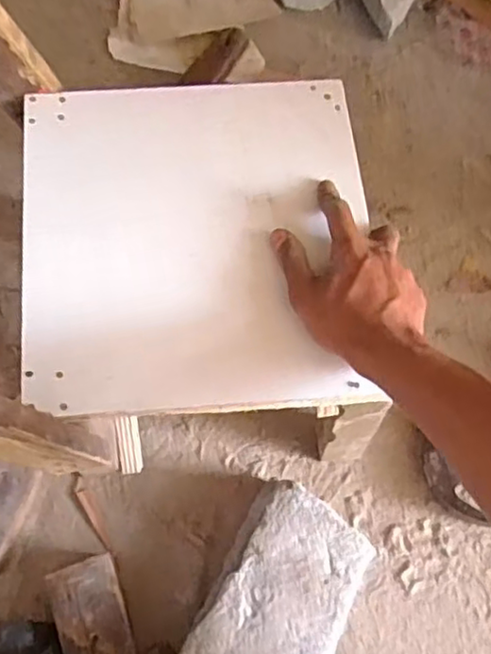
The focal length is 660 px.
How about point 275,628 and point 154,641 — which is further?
point 154,641

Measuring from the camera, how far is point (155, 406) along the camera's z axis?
0.48m

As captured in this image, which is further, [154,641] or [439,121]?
[439,121]

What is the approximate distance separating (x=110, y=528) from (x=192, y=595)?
104 mm

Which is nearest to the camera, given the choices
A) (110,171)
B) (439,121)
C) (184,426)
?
(110,171)

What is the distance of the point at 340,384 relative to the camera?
484 millimetres

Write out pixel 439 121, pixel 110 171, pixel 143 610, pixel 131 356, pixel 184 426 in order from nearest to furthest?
pixel 131 356 → pixel 110 171 → pixel 143 610 → pixel 184 426 → pixel 439 121

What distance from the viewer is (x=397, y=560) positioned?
2.092 ft

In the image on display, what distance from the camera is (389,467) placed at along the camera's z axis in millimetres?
670

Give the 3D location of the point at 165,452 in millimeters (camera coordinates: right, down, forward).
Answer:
(-82, 129, 665)

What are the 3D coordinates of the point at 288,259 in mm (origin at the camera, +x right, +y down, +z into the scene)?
(33, -51, 506)

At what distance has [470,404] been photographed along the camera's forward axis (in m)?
0.36

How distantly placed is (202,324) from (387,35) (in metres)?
0.58

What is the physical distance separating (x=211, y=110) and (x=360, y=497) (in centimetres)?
39.4

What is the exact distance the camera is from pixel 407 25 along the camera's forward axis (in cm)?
92.9

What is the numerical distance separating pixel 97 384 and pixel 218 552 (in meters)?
0.24

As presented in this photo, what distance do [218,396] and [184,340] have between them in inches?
2.03

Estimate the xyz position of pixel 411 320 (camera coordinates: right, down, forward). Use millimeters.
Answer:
(118, -4, 473)

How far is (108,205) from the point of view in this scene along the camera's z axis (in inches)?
21.33

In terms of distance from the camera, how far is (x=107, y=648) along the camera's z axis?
1.814ft

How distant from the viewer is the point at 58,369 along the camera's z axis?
0.48m

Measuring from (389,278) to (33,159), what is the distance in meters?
0.30

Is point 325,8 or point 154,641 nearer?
point 154,641
